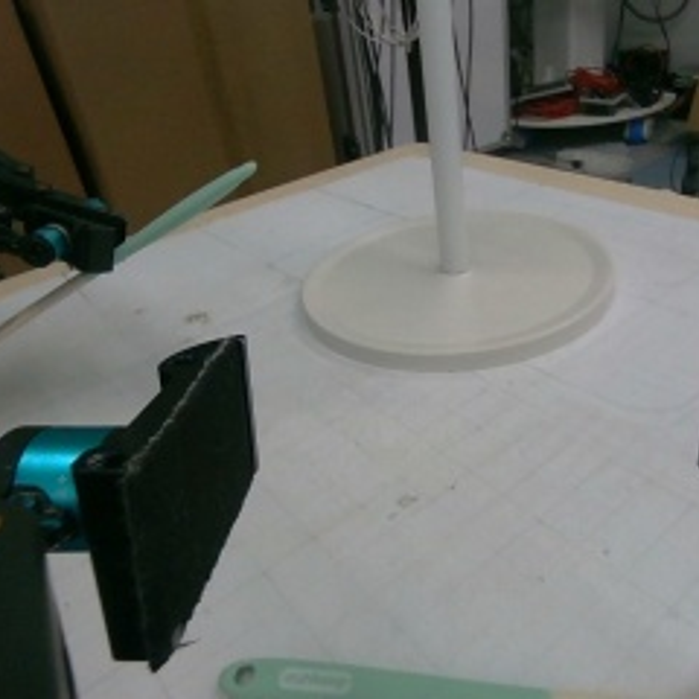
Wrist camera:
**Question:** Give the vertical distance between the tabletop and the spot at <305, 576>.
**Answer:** Its height is 0.0 cm.

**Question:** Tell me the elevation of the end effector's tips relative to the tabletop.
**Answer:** The tips are 13.1 cm up.

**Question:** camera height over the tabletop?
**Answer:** It's 19.9 cm up.

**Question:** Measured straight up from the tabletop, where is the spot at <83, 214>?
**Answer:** Its height is 10.9 cm.

